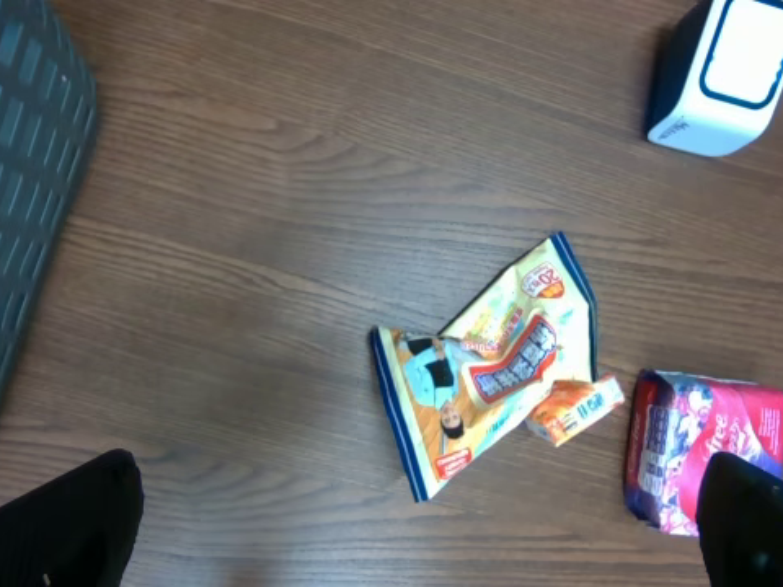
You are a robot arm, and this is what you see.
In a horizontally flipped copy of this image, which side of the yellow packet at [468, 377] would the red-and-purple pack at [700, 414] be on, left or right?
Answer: left
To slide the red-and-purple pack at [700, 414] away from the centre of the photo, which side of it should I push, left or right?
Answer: left
